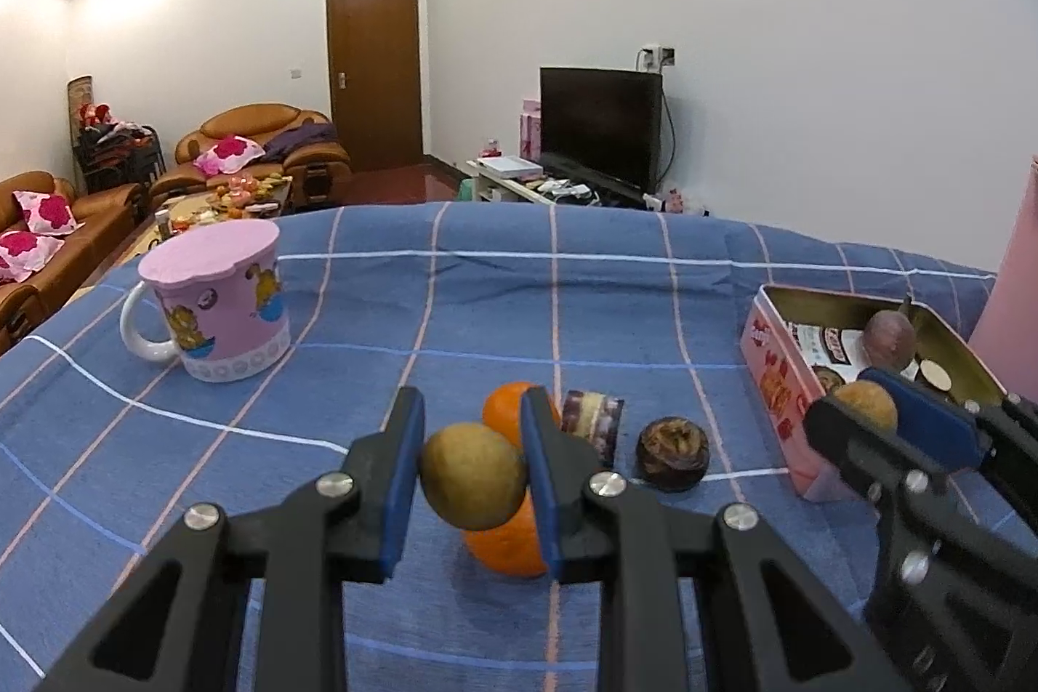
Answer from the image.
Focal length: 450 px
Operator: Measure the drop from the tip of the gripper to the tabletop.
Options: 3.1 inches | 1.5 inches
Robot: 3.1 inches
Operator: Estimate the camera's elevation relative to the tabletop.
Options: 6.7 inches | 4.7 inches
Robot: 6.7 inches
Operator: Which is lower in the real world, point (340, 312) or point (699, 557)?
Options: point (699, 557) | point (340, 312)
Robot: point (340, 312)
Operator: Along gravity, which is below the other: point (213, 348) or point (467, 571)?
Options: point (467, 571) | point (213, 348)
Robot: point (467, 571)
